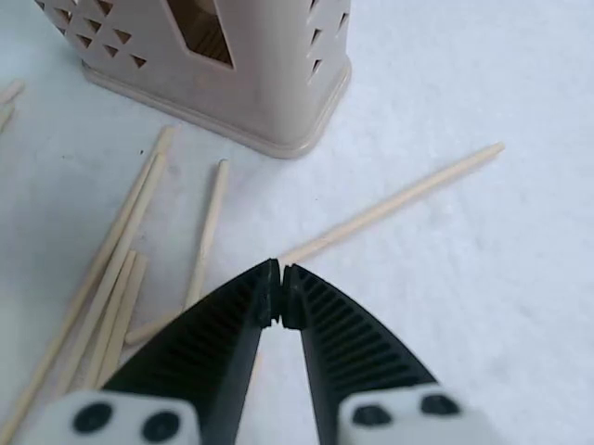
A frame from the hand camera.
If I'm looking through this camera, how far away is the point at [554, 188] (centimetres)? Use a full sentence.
The distance between the lens and the point at [554, 188] is 19.9 centimetres.

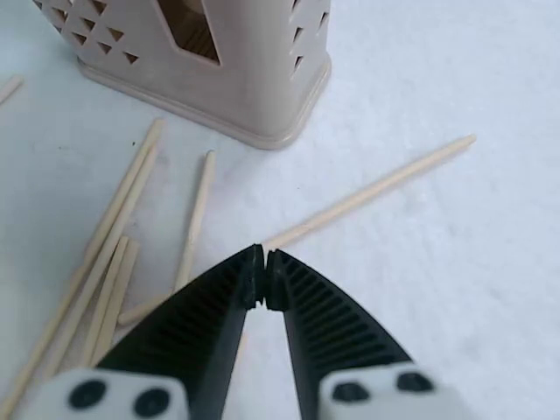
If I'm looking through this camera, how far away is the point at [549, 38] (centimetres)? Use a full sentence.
The distance between the lens and the point at [549, 38] is 22.8 centimetres.

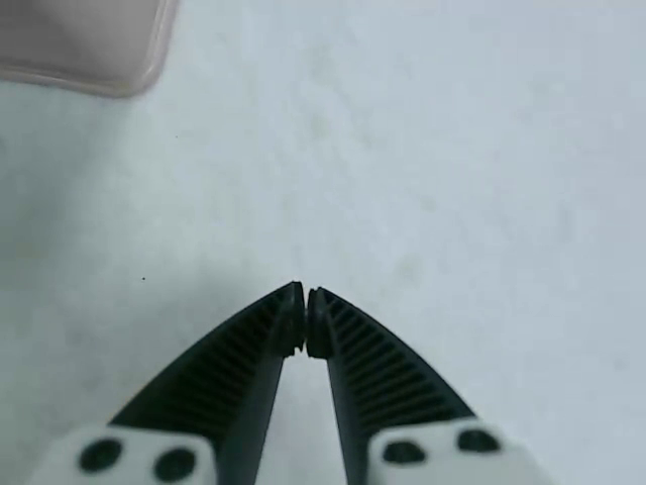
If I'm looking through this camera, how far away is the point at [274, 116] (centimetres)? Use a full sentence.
The distance between the lens and the point at [274, 116] is 18.5 centimetres.

